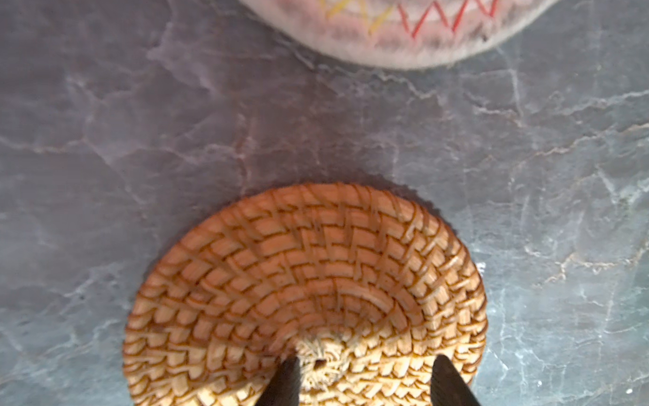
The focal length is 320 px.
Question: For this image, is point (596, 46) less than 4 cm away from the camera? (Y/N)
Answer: N

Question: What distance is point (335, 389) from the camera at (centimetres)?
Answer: 10.3 cm

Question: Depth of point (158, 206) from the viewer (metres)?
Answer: 0.083 m

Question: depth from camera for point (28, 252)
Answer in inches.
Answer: 3.4 in

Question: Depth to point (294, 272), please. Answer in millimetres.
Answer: 86 mm

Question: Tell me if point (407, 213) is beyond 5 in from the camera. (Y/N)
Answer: N

